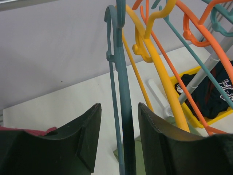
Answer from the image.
Looking through the camera, the spot at pixel x=41, y=112 is about 62.4 centimetres away.
Given the spot at pixel x=90, y=121 and the spot at pixel x=28, y=49, the farther one from the lens is the spot at pixel x=28, y=49.
Of the pair the spot at pixel x=196, y=69 and the spot at pixel x=91, y=10, the one farther out is the spot at pixel x=196, y=69.
Between the spot at pixel x=72, y=142 and the spot at pixel x=209, y=39, the object deeper in the scene is the spot at pixel x=209, y=39.
